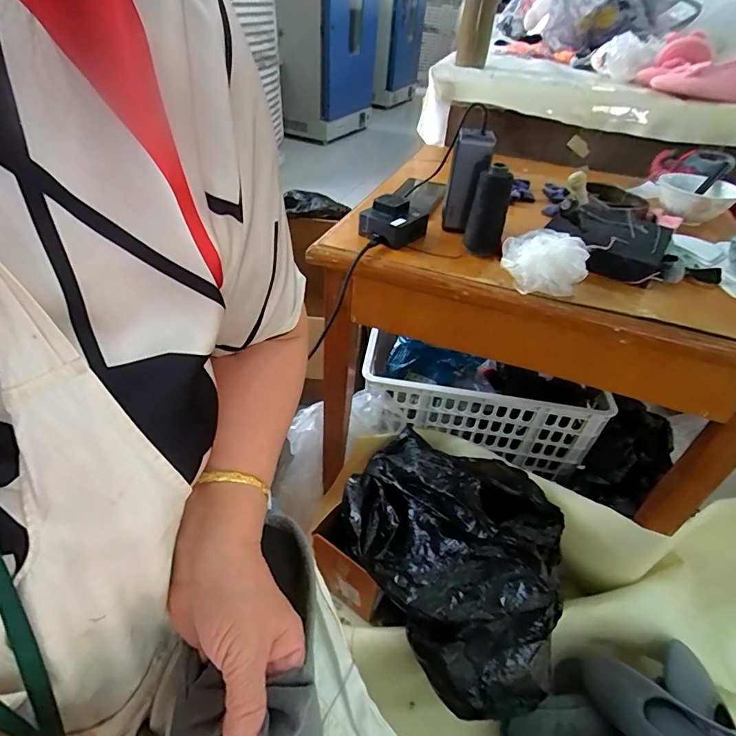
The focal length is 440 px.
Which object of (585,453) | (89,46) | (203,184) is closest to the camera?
(89,46)

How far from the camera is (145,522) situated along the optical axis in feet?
0.741

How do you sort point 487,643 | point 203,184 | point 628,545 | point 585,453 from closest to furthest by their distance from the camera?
point 203,184 → point 487,643 → point 628,545 → point 585,453

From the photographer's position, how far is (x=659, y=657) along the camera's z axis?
0.733m

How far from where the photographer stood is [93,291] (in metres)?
0.180

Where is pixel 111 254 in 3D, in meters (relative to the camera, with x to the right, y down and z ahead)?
(-0.106, -0.047, 0.184)

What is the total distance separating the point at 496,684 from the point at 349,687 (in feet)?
1.122

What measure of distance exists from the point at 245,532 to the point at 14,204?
0.732 ft

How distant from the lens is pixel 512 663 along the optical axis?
0.582m

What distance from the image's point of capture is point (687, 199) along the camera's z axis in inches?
28.61

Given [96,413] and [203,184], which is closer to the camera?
[96,413]

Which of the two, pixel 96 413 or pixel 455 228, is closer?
pixel 96 413

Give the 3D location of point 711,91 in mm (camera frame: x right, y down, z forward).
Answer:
(674, -542, 871)

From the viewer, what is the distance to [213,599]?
0.266 meters

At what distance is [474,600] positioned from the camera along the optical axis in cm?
60.0

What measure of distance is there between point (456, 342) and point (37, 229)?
1.774 feet

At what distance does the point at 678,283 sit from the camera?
1.895ft

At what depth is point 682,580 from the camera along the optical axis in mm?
800

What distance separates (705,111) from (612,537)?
34.29 inches

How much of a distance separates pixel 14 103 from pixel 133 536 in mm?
189

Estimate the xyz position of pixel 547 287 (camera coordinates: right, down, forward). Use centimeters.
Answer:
(21.6, -9.6, 53.4)

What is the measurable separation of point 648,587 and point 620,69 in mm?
1232

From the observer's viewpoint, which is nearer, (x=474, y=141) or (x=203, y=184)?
(x=203, y=184)
